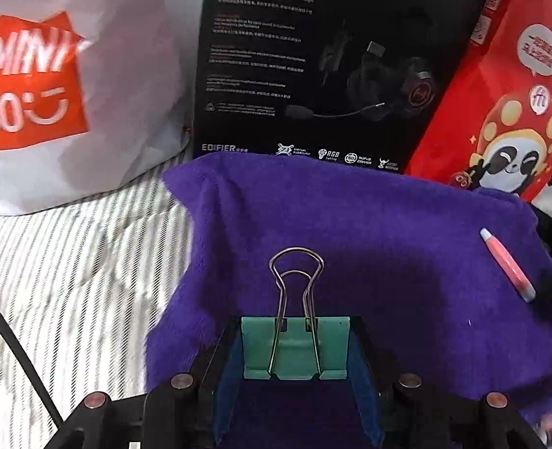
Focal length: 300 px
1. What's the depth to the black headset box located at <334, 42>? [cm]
about 18.5 centimeters
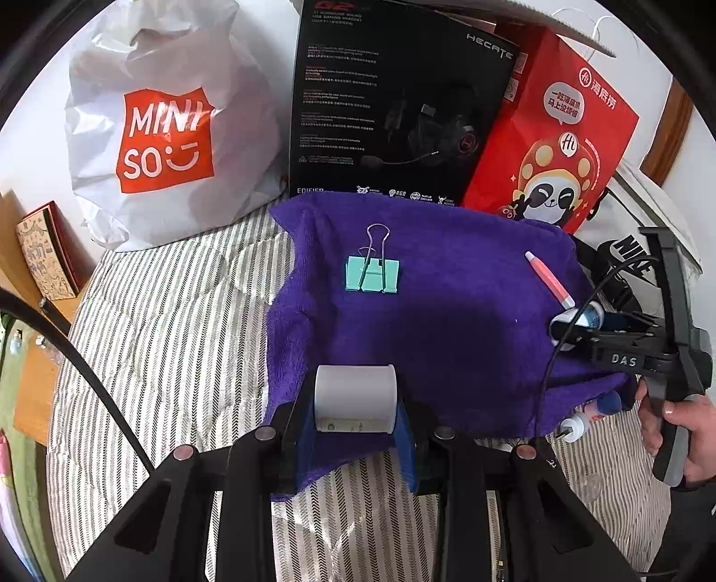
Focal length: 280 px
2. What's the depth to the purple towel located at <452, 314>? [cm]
about 22.1 centimeters
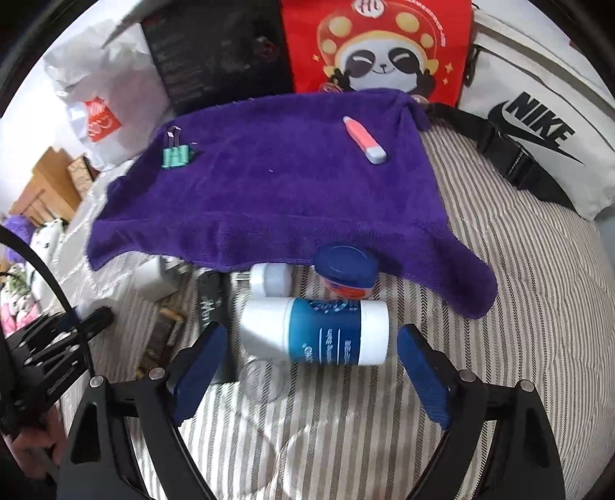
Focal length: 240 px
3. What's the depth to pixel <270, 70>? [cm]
about 24.1 centimeters
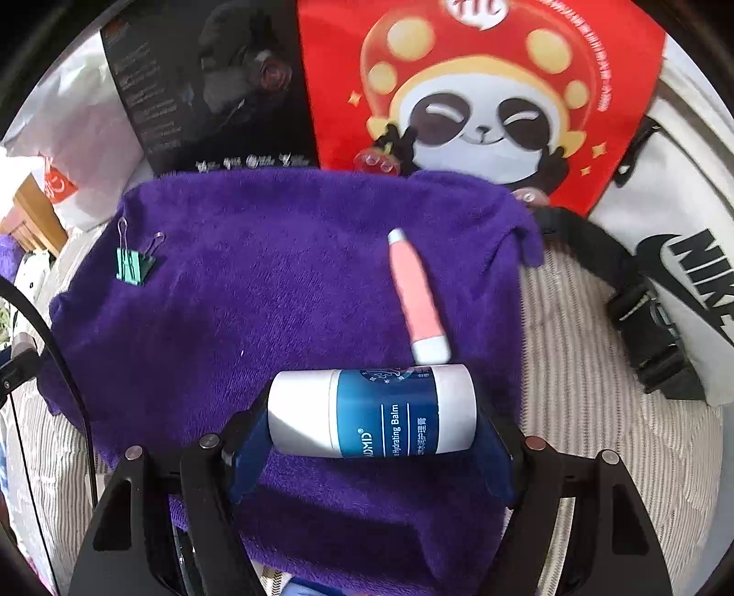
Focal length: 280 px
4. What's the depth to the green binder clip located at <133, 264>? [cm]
about 16.1 centimeters
